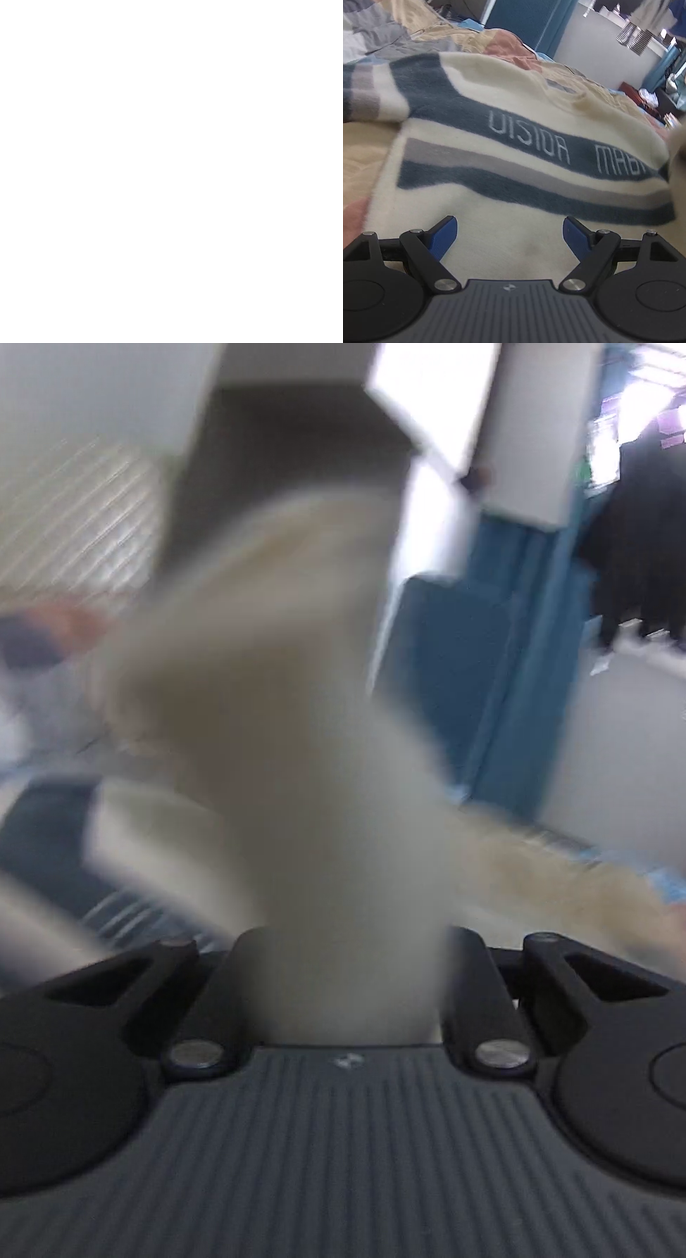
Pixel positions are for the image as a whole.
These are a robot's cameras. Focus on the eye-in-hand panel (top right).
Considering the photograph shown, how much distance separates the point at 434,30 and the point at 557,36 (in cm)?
172.2

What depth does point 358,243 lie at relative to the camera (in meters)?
0.075

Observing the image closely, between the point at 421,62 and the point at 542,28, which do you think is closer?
the point at 421,62

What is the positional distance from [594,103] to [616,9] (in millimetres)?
1342

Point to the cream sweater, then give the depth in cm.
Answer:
(511, 150), 26.1 cm

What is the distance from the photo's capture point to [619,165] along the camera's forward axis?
13.83 inches

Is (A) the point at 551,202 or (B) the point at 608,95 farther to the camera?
(B) the point at 608,95

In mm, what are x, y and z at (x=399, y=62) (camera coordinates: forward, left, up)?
(291, 188, 178)

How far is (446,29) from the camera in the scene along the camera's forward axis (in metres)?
0.519

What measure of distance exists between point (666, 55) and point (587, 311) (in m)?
2.572

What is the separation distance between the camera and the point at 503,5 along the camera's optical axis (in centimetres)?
105.4

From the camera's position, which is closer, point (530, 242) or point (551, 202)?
point (530, 242)

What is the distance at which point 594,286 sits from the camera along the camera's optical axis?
62 millimetres

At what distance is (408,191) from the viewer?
165 millimetres

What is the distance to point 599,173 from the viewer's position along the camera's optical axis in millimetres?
330

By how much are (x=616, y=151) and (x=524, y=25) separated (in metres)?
1.149

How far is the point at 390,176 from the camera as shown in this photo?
16.8 centimetres

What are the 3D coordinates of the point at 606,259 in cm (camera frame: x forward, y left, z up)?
(7.5, -3.6, -3.4)
